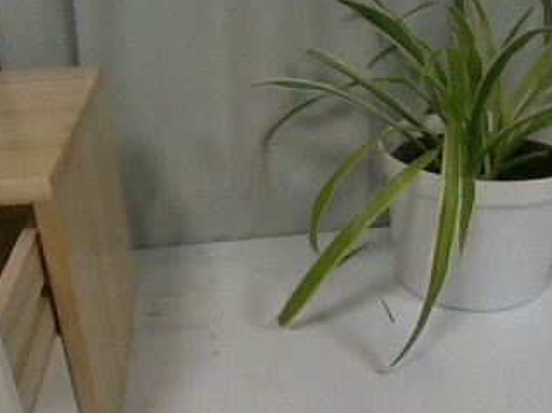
Please tell me the depth of the white pot near (483, 223) as seen from the camera. Measure in cm. Round it. Tell me briefly.
=> Around 56cm.
Kindly provide the distance between the white pot near (483, 223) and the spot at pixel (14, 66). Measure in cm. Round it. Tell me briefly.
=> Approximately 42cm.
how far is the spot at pixel (66, 42) from the spot at pixel (90, 31) in real life
Measure in cm. Round it. Tell me briefly.
=> Close to 3cm.
